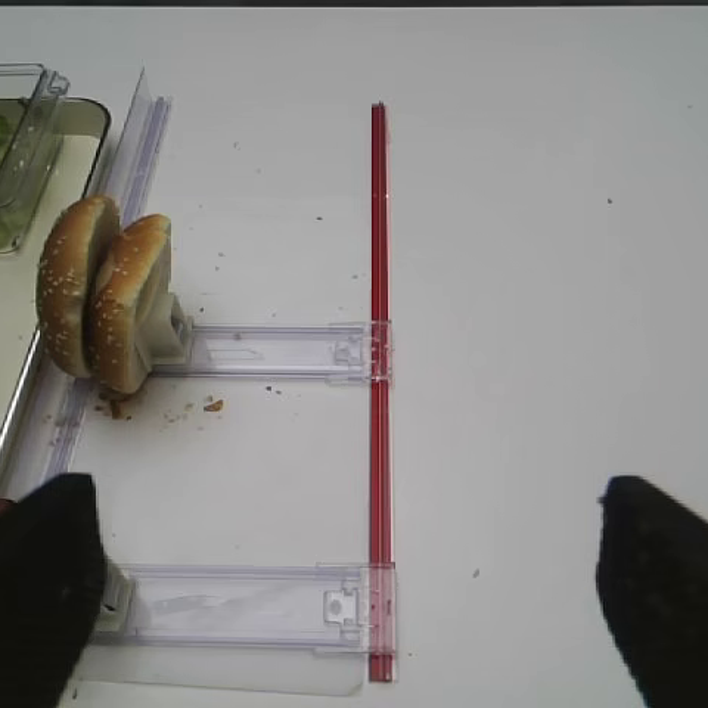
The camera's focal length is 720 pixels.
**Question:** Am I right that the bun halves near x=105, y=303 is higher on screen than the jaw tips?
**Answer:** yes

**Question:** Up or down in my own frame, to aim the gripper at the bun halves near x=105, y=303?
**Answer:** down

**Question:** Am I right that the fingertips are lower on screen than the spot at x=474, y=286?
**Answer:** yes

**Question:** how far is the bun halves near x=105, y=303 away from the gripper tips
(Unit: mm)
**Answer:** 241 millimeters

